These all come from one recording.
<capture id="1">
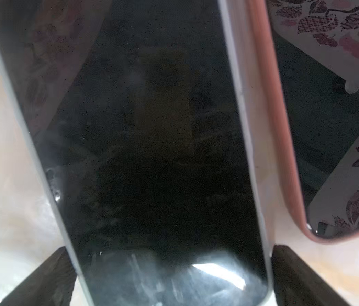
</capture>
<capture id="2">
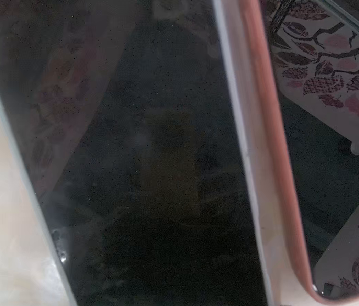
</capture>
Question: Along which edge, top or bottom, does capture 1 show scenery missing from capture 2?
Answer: bottom

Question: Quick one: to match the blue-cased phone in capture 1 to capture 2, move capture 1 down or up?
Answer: down

